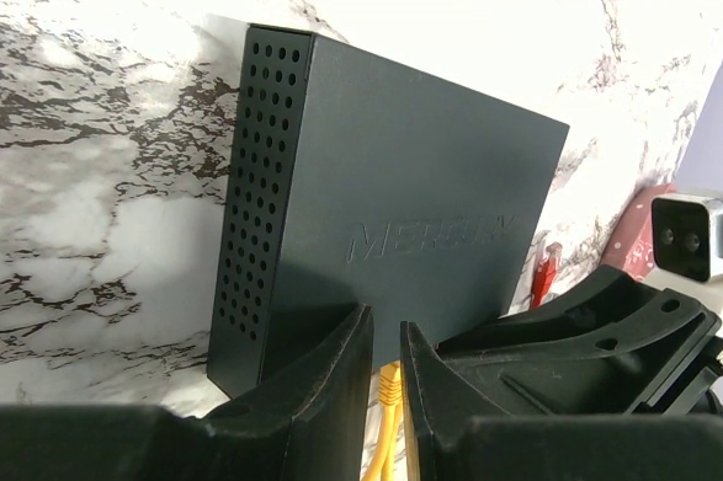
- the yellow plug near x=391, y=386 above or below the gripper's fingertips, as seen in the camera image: below
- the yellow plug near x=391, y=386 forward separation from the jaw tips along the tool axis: 1.2cm
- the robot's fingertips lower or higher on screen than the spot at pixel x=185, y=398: higher
